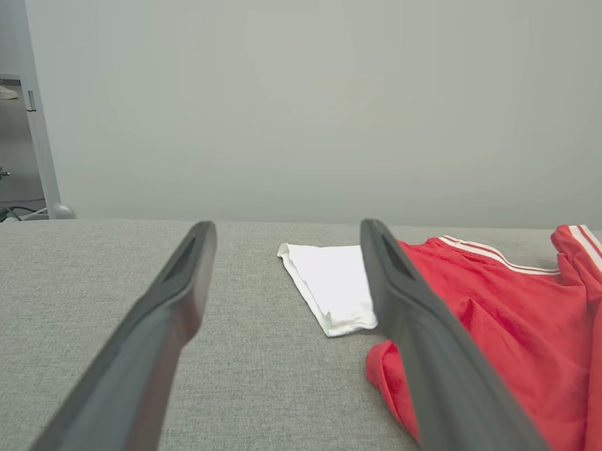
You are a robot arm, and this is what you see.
### How far does the camera sit from the surface at (152, 105)? A rough figure will do. Tell me briefly.
I'd say 55 cm.

### Could you estimate how far the surface at (382, 293) is from the camera? A rough figure will do. Tell me briefly.
Around 9 cm.

### What's the depth to the surface at (404, 287)? A rough figure will do. Tell me briefly.
Estimated at 9 cm.

### What's the distance to the surface at (273, 373) from the camera position? A rough figure will do. Tell me briefly.
It's about 25 cm away.

### Distance of the surface at (335, 39) from the lens? A rough figure will do. Tell me briefly.
Maybe 53 cm.

